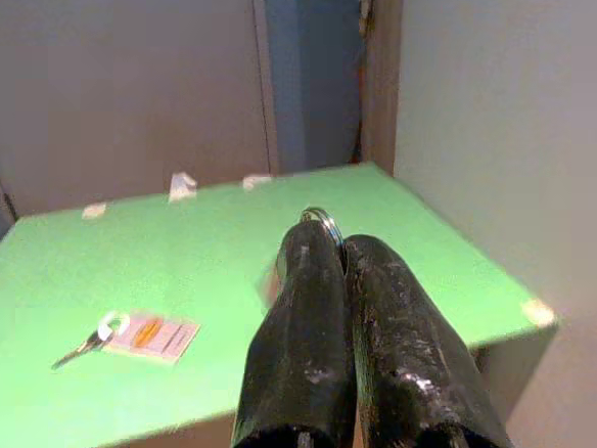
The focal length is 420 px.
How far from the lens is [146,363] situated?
0.395 meters

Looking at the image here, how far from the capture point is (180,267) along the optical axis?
53.2 cm

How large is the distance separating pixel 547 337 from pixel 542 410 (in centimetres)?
9.5

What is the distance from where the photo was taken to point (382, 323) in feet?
0.208

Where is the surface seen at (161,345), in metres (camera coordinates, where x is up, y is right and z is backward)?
(-0.119, -0.135, -0.412)

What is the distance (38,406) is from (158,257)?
0.230m

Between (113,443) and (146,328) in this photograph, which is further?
(146,328)

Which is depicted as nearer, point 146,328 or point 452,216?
point 146,328

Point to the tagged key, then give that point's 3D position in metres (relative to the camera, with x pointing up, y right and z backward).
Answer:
(103, 332), at (-0.113, -0.201, -0.433)

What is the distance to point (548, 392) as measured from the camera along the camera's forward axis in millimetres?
445

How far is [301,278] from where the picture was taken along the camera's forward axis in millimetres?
71

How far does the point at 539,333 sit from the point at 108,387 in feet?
1.398

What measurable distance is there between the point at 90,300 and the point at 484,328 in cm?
43.3

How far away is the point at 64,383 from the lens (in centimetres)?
38.2

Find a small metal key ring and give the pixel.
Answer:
(326, 221)

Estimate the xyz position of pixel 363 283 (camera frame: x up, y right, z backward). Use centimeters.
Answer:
(-1.1, 1.2, -7.3)

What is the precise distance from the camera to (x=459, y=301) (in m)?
0.444

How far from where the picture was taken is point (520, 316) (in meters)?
0.421

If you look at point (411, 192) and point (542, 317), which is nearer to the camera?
point (542, 317)
